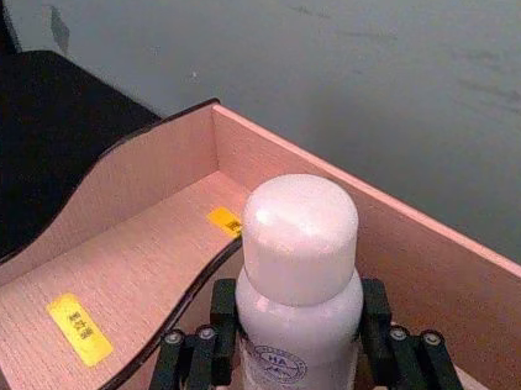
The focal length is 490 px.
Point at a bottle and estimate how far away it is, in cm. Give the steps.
Position in the image: (299, 299)
Opposite edges: (237, 289), (360, 283)
Span in the image = sqrt((360 - 237)**2 + (289 - 283)**2) = 123 px
Actual span ~ 3.7 cm
Depth = focal length * actual span / span in the image = 490 * 3.7 / 123 = 14.7 cm
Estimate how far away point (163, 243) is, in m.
0.295
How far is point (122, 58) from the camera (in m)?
0.615
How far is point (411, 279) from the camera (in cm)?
24.8
